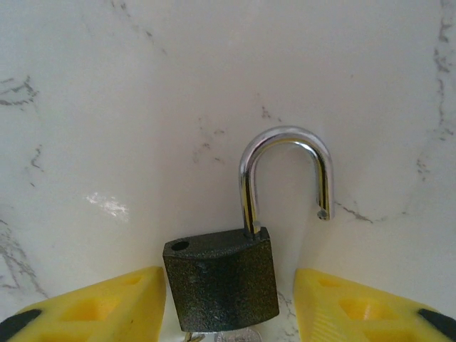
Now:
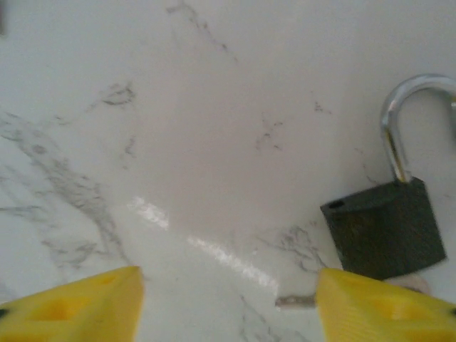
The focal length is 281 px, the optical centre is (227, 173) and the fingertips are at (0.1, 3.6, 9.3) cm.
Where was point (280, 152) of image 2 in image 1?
[222, 166]
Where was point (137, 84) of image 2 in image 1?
[38, 79]
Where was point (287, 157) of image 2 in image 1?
[230, 171]
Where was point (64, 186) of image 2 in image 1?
out of view
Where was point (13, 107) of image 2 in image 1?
out of view
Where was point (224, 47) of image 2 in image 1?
[149, 35]
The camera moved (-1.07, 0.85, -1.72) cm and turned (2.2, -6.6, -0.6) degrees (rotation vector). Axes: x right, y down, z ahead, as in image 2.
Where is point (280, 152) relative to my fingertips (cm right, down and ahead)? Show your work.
Match in image 1: (222, 166)
Lens distortion: small
Corrected for the turn = (222, 166) rotated by (-2.2, 6.6, 0.6) degrees = (254, 177)
Parallax in x = 254 - 280 = -26 px
Pixels from centre = 254 - 227 = 27 px
Depth = (focal length * move right - pixels from centre * move ahead) / parallax = (281 * (-1.07) - 27 * (-1.72)) / (-26) = (-300.67 - (-46.44)) / (-26) = -254.23 / (-26) = 9.8 cm
Right of the camera = (x - centre x) * depth / focal length = (280 - 227) * 9.8 / 281 = 1.8 cm
Down from the camera = (y - centre y) * depth / focal length = (152 - 173) * 9.8 / 281 = -0.7 cm
From the fingertips = (right, down, depth) - fingertips = (1.8, -0.7, 9.8) - (0.1, 3.6, 9.3) = (1.7, -4.3, 0.5) cm
If I closed now, would that point be between the fingertips? no
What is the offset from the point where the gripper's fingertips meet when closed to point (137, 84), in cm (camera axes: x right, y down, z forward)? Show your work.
Match in image 1: (38, 79)
Lens distortion: small
Corrected for the turn = (38, 79) rotated by (-2.2, 6.6, 0.6) degrees = (84, 95)
Parallax in x = 84 - 137 = -53 px
Pixels from centre = 84 - 227 = -143 px
Depth = (focal length * move right - pixels from centre * move ahead) / parallax = (281 * (-1.07) - (-143) * (-1.72)) / (-53) = (-300.67 - 245.96) / (-53) = -546.63 / (-53) = 10.3 cm
Right of the camera = (x - centre x) * depth / focal length = (137 - 227) * 10.3 / 281 = -3.3 cm
Down from the camera = (y - centre y) * depth / focal length = (84 - 173) * 10.3 / 281 = -3.3 cm
From the fingertips = (right, down, depth) - fingertips = (-3.3, -3.3, 10.3) - (0.1, 3.6, 9.3) = (-3.4, -6.9, 1.0) cm
If I closed now, would that point be between the fingertips? no
